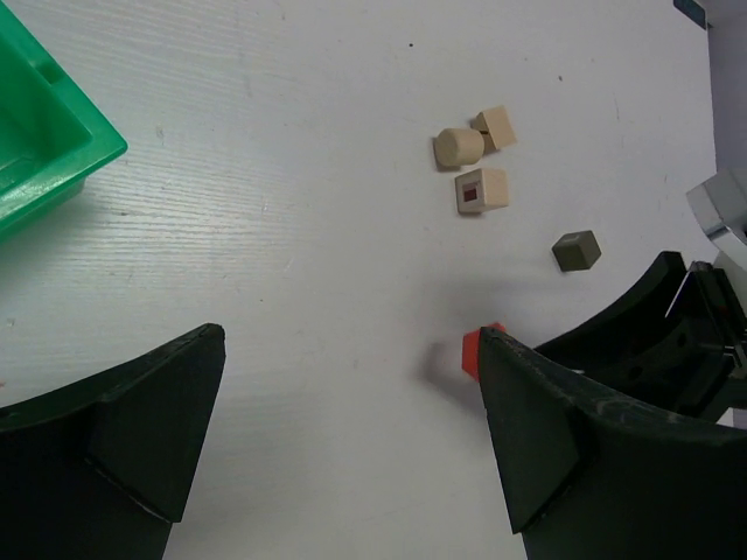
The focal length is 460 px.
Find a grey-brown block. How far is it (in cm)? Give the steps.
Position in the image: (577, 251)
Opposite edges: (557, 260), (597, 243)
Apparent span = sqrt((597 - 557)**2 + (260 - 243)**2) = 43 px
True span ~ 4.0 cm
Depth = focal length * true span / apparent span = 460 * 4.0 / 43 = 42.8 cm
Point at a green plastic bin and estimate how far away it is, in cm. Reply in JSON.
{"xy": [58, 139], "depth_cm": 19.6}
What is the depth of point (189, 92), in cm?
26.9
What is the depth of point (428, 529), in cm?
34.9
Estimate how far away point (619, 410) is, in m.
0.080
